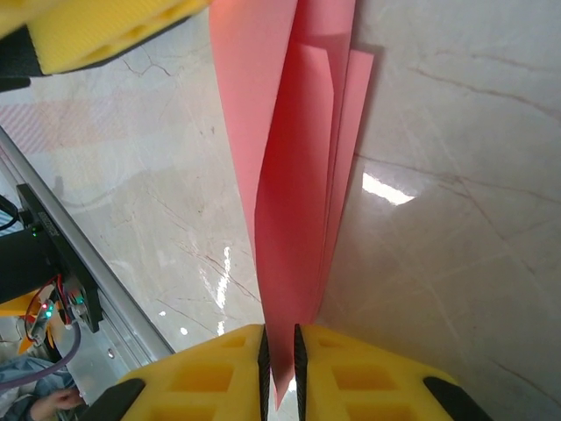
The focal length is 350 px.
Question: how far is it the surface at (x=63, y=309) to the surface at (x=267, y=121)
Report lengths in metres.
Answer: 0.350

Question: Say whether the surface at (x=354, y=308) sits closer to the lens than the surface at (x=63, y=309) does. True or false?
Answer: True.

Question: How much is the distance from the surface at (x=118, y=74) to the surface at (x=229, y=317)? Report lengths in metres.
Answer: 0.107

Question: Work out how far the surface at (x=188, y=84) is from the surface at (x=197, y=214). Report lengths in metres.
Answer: 0.046

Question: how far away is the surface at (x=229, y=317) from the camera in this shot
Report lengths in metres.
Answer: 0.137

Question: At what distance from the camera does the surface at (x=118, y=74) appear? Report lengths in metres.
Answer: 0.138

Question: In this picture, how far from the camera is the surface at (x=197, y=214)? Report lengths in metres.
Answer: 0.128

